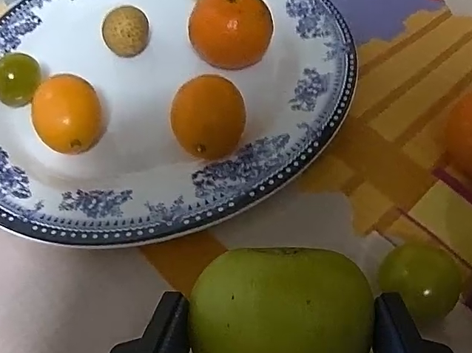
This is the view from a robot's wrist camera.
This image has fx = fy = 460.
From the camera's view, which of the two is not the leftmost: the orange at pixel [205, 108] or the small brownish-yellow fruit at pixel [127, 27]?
the orange

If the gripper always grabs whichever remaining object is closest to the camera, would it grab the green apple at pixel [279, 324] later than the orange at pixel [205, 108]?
no

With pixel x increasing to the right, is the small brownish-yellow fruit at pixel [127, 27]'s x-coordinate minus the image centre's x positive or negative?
negative

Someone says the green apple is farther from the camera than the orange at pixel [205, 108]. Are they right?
no

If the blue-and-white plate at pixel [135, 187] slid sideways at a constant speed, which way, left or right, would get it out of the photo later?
right

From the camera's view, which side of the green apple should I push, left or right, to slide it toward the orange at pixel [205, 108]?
right

